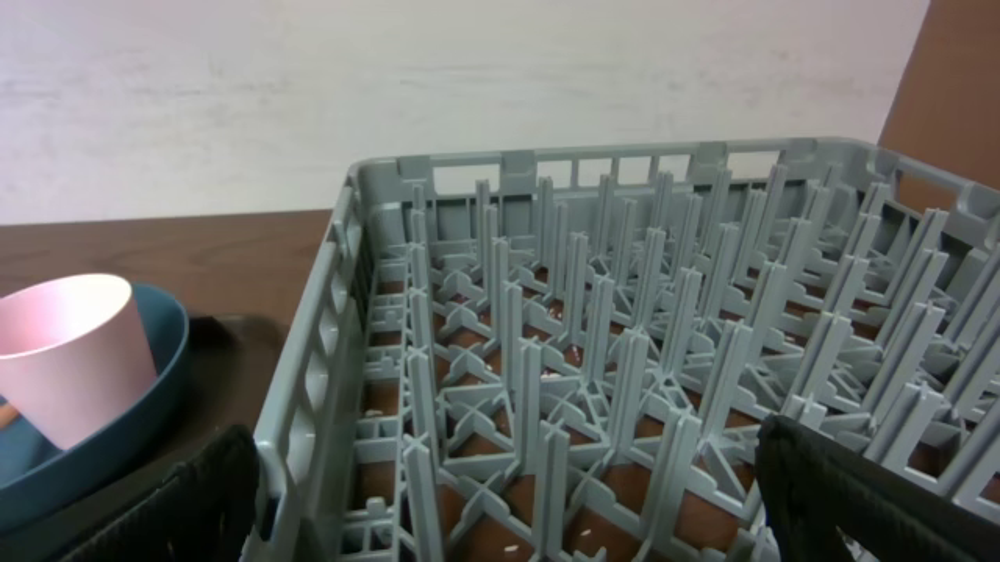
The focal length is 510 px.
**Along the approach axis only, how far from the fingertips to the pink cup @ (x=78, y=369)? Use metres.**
0.138 metres forward.

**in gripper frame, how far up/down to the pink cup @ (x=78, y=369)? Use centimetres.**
7.6 centimetres down.

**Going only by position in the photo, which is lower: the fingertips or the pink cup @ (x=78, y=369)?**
The fingertips.

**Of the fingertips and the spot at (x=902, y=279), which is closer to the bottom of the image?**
The fingertips.

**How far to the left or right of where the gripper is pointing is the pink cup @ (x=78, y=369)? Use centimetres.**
21.1 centimetres left.

